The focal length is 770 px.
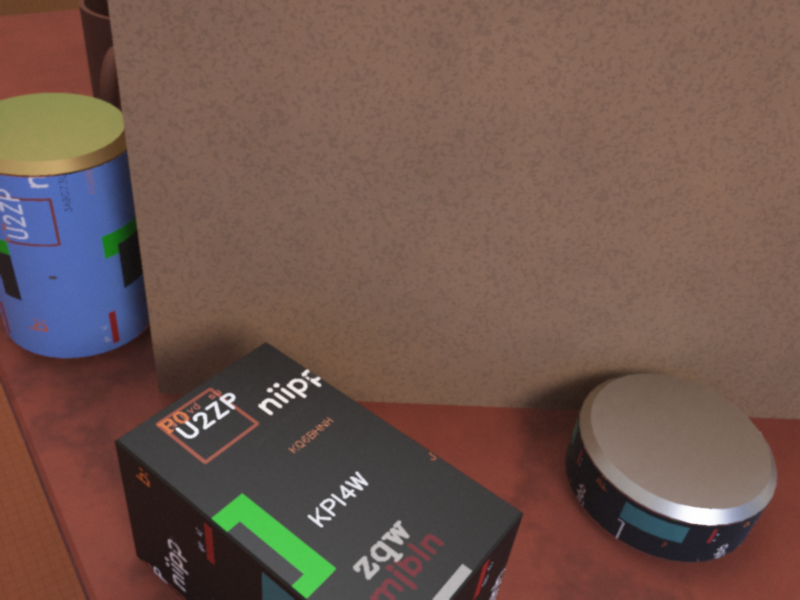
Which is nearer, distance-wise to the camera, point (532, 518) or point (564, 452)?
point (532, 518)

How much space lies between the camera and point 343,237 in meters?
0.318

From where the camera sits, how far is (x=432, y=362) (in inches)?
14.35

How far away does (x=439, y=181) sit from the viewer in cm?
30.3

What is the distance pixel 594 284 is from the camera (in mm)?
339

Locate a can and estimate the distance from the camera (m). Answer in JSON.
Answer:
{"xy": [68, 228], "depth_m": 0.332}

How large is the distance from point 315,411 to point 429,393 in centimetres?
11.0

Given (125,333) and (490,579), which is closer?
(490,579)

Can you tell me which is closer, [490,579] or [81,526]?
[490,579]

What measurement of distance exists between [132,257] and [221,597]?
0.567ft

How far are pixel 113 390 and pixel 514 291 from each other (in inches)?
7.68

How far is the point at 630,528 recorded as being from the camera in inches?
12.52

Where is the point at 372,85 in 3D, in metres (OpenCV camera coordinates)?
(-0.010, -0.077, 0.277)

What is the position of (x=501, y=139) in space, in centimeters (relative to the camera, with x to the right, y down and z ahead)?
(3.9, -6.1, 29.3)

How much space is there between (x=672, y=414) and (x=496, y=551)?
5.39 inches

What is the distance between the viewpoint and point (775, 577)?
324 mm

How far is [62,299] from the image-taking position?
353 mm

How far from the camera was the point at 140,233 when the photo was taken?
31.3cm
